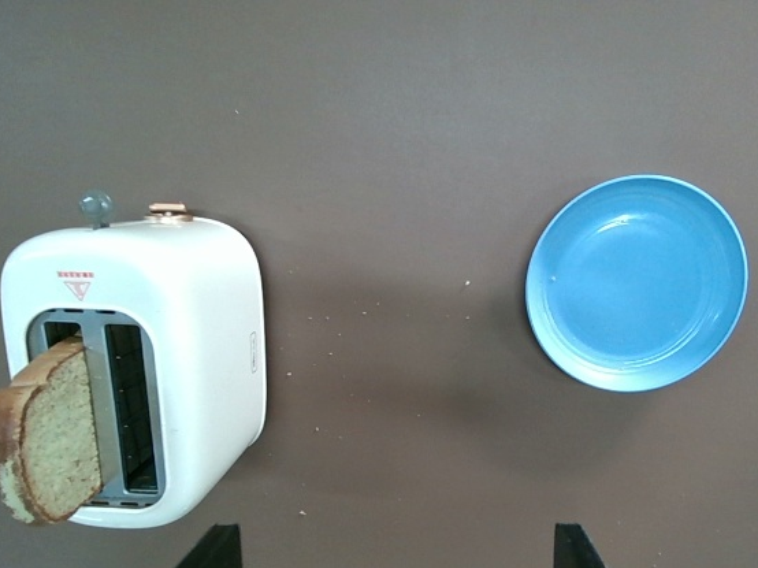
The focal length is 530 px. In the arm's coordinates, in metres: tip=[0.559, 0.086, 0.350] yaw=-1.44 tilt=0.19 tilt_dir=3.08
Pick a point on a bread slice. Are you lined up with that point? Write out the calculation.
Bread slice: at (43, 431)
Where the gripper would land: (436, 295)
Offset right in the image ≈ -0.236 m
Offset up in the image ≈ -0.038 m
Image right, in the arm's axes = (cos(yaw), sin(yaw)) = (cos(-1.44), sin(-1.44)) = (0.130, -0.991)
Image up, in the arm's axes = (-sin(yaw), cos(yaw)) = (0.991, 0.130)
Move = offset right * image right + offset up * image up = -0.236 * (0.130, -0.991) + (-0.038) * (0.991, 0.130) = (-0.068, 0.229) m
Target = tip + move = (0.559, 0.086) + (-0.068, 0.229) = (0.491, 0.315) m
Distance to move = sqrt((-0.068)^2 + 0.229^2) = 0.239 m
Lined up (within 0.02 m)? 0.239 >= 0.02, so no
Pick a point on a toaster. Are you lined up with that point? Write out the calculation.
Toaster: at (159, 293)
Where the gripper would land: (436, 295)
Offset right in the image ≈ -0.178 m
Offset up in the image ≈ 0.037 m
Image right, in the arm's axes = (cos(yaw), sin(yaw)) = (cos(-1.44), sin(-1.44)) = (0.130, -0.991)
Image up, in the arm's axes = (-sin(yaw), cos(yaw)) = (0.991, 0.130)
Move = offset right * image right + offset up * image up = -0.178 * (0.130, -0.991) + 0.037 * (0.991, 0.130) = (0.014, 0.181) m
Target = tip + move = (0.559, 0.086) + (0.014, 0.181) = (0.573, 0.267) m
Distance to move = sqrt(0.014^2 + 0.181^2) = 0.182 m
Lined up (within 0.02 m)? 0.182 >= 0.02, so no
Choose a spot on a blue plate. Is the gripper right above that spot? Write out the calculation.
Blue plate: at (636, 281)
Where the gripper would land: (436, 295)
Offset right in the image ≈ 0.187 m
Offset up in the image ≈ 0.014 m
Image right, in the arm's axes = (cos(yaw), sin(yaw)) = (cos(-1.44), sin(-1.44)) = (0.130, -0.991)
Image up, in the arm's axes = (-sin(yaw), cos(yaw)) = (0.991, 0.130)
Move = offset right * image right + offset up * image up = 0.187 * (0.130, -0.991) + 0.014 * (0.991, 0.130) = (0.038, -0.183) m
Target = tip + move = (0.559, 0.086) + (0.038, -0.183) = (0.597, -0.097) m
Distance to move = sqrt(0.038^2 + (-0.183)^2) = 0.187 m
Lined up (within 0.02 m)? 0.187 >= 0.02, so no
